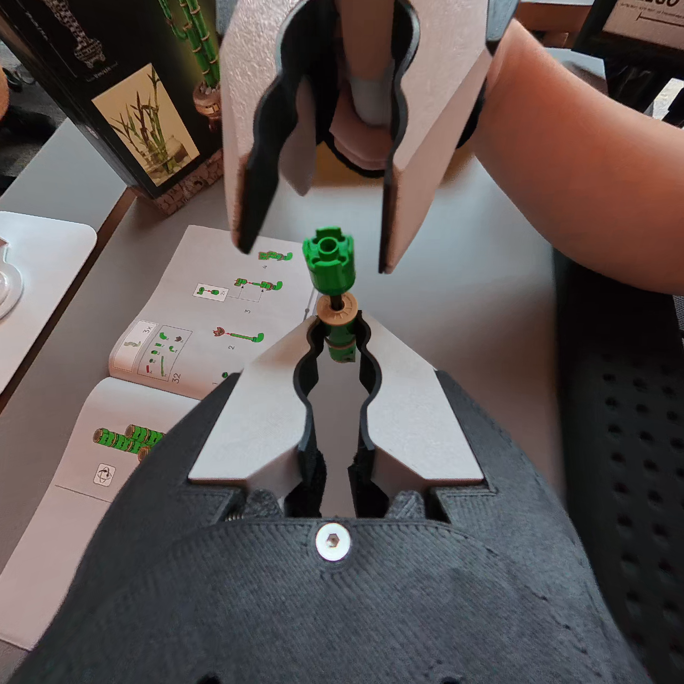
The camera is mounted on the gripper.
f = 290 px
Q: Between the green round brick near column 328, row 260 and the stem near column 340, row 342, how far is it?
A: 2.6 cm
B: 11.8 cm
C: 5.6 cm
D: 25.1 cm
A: C
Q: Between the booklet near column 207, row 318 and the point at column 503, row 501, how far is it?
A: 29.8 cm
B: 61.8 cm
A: A
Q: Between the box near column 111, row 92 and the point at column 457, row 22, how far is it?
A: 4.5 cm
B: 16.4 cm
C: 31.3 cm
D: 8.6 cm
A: C
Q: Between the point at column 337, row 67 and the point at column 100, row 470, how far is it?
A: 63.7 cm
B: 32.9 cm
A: B
